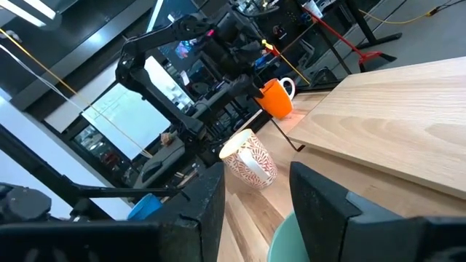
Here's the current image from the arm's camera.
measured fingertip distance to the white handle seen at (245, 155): 0.331 m.
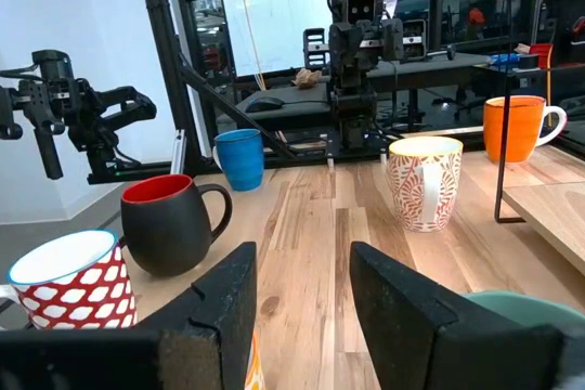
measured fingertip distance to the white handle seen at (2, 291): 0.284 m.
